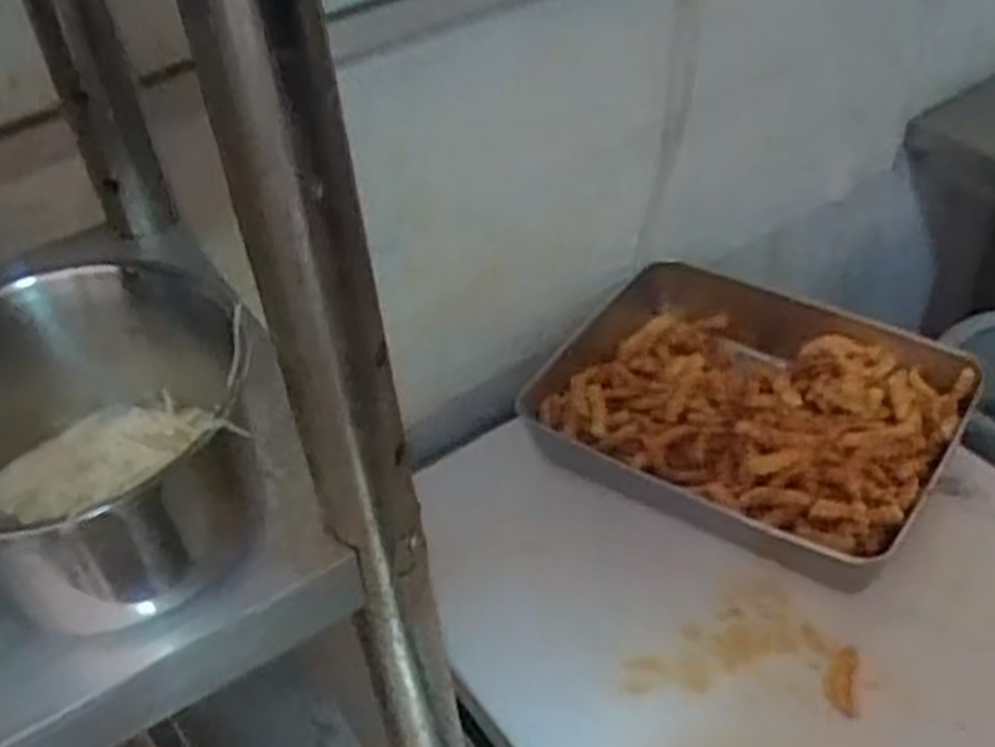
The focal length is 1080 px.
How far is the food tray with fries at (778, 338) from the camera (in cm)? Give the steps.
Endpoints: (573, 334), (930, 495)
Real span ≈ 30.6 cm
Apparent span = √((930 - 573)² + (495 - 334)²) = 392 px
Distance from the camera = focal length × real span / apparent span = 1080 × 30.6 / 392 = 84.3 cm
